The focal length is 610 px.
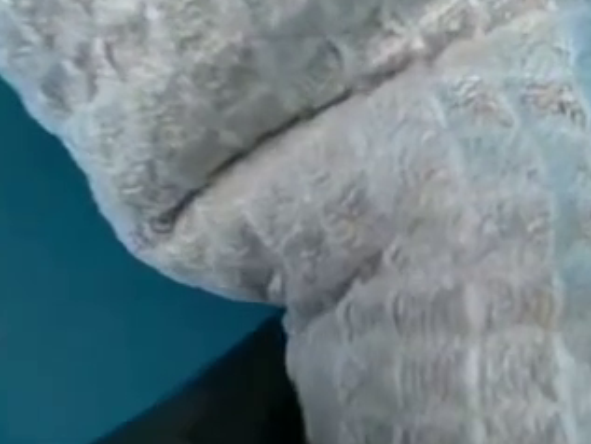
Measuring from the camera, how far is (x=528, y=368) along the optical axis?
0.198ft

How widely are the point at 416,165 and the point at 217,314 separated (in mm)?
67

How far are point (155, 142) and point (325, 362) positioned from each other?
0.105 ft

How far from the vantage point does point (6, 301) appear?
0.385 feet

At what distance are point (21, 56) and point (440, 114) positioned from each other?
0.048m

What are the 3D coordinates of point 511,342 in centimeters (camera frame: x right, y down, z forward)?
(2.2, 1.2, 6.1)

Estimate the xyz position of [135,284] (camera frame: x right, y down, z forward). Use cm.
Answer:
(-2.9, 1.1, 11.6)

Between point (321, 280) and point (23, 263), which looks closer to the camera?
point (321, 280)

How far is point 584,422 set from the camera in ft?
0.193

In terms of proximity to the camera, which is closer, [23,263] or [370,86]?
[370,86]

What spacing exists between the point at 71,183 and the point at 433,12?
2.70 inches

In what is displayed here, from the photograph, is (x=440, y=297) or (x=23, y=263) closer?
(x=440, y=297)

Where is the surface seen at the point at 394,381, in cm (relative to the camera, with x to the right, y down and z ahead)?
(1.1, 1.7, 6.4)

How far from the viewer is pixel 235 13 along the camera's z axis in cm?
6.6

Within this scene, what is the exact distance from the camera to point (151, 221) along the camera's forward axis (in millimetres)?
78

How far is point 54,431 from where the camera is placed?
0.132 meters

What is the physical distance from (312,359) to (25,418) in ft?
0.283

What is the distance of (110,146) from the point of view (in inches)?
2.93

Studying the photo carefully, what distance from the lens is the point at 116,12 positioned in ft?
0.223

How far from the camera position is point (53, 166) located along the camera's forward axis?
10.6cm

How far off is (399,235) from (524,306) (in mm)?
15
